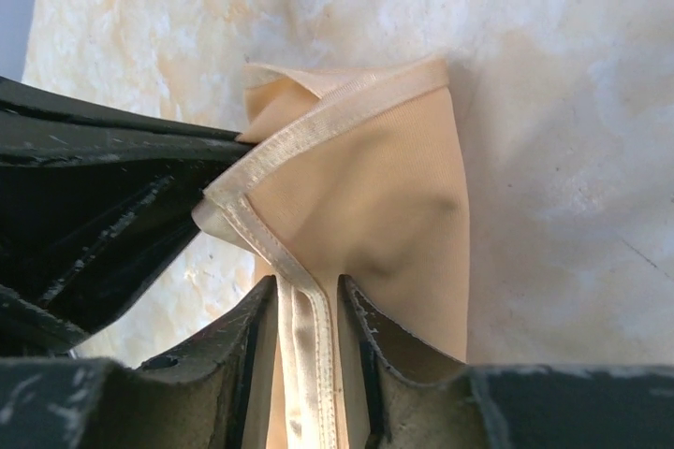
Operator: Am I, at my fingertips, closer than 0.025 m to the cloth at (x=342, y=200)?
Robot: No.
